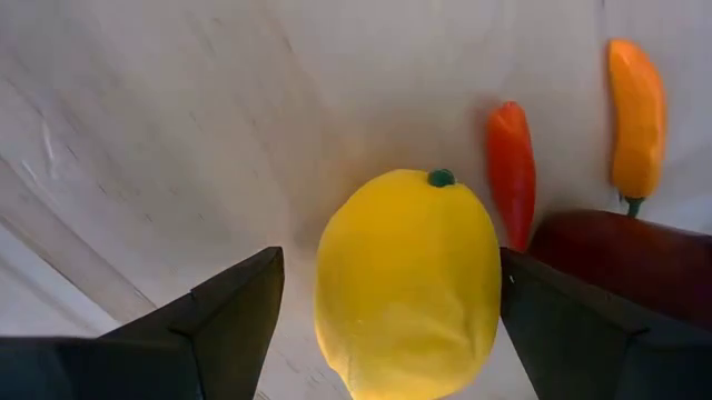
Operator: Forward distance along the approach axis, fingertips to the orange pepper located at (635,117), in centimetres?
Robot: Around 3.1cm.
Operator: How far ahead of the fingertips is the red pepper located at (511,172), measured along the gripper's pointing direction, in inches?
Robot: Around 0.8in.
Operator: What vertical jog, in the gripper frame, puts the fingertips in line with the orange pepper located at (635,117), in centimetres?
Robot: Up: 4.1cm.
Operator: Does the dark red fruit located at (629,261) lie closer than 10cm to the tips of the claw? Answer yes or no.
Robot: Yes.
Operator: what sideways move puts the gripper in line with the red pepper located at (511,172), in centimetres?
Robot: Right: 4.1cm.
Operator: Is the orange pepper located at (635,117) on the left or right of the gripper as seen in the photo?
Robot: Right.
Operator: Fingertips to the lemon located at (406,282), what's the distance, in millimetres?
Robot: Around 23mm.
